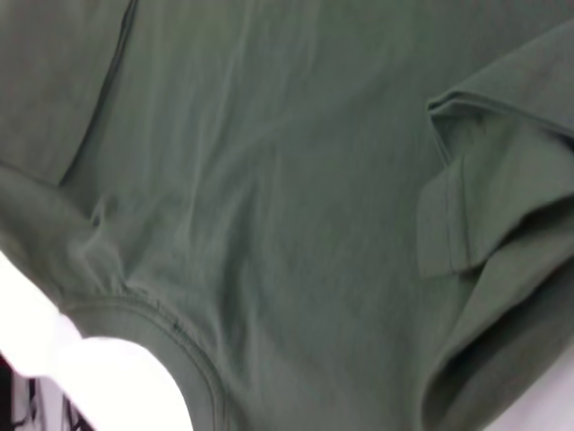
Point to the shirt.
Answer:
[296, 206]

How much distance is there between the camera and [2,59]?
0.503 m

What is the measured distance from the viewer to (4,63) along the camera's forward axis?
0.502m

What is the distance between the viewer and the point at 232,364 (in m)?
0.312
